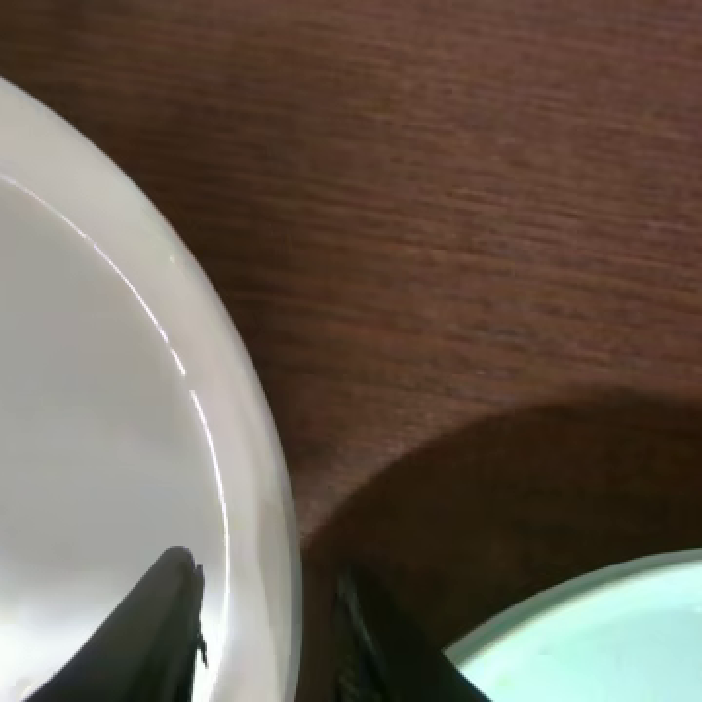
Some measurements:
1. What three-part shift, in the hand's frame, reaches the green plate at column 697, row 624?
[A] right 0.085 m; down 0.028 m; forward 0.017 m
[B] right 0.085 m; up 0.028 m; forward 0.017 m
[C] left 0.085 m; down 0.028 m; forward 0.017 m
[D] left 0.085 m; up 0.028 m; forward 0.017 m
A
